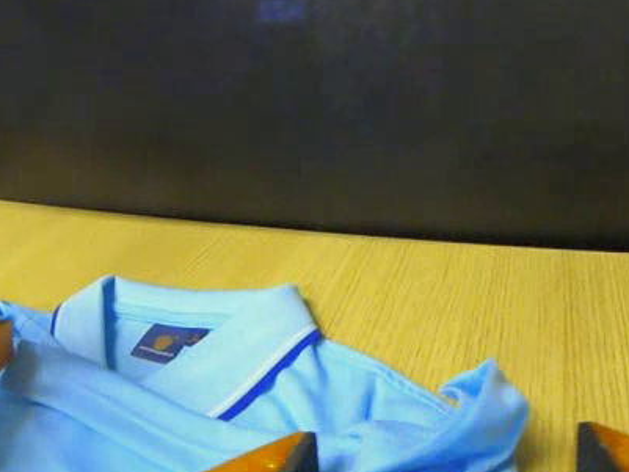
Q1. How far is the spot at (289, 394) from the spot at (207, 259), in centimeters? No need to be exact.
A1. 16cm.

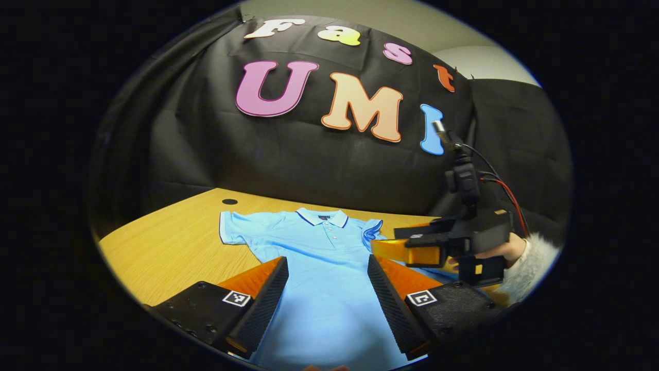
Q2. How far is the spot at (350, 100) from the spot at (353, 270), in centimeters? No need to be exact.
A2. 63cm.

